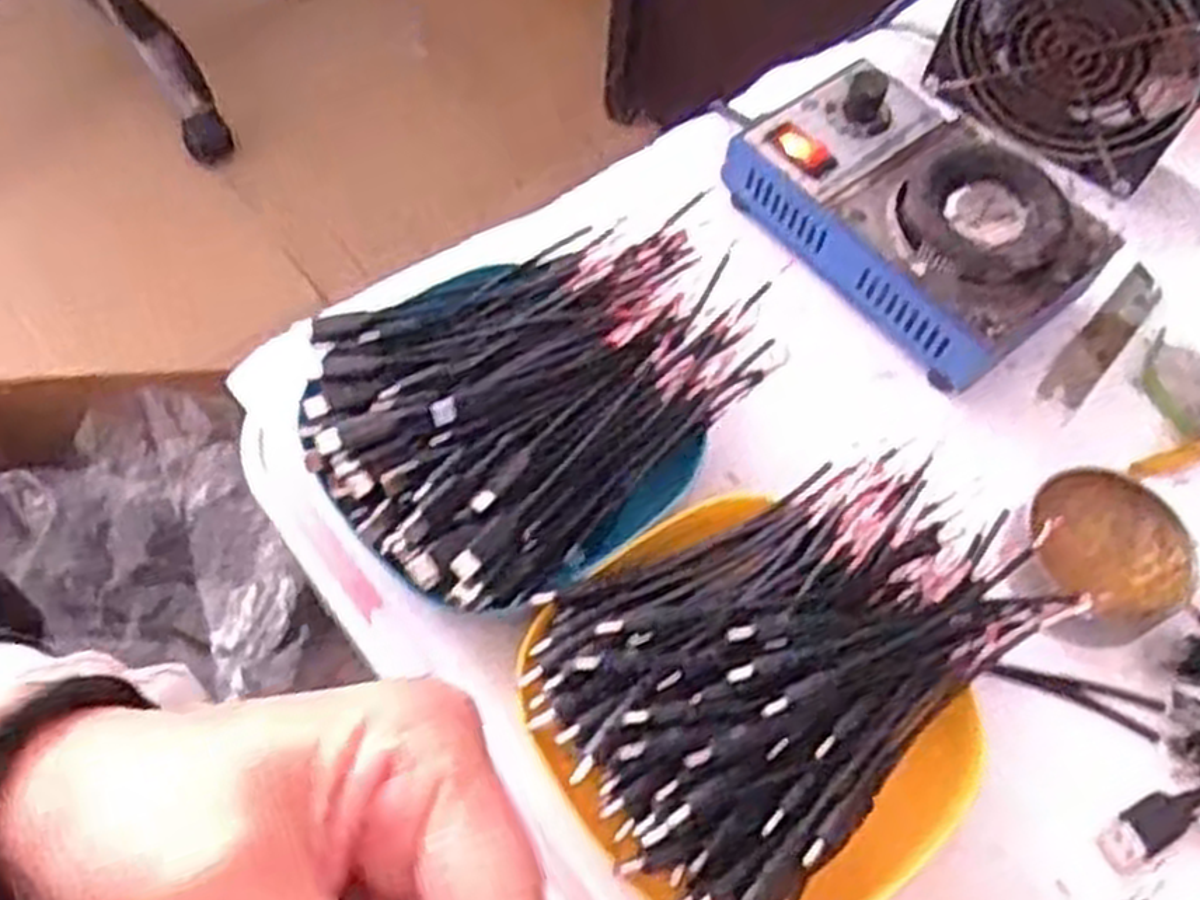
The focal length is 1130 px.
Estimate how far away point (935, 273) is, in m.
0.475
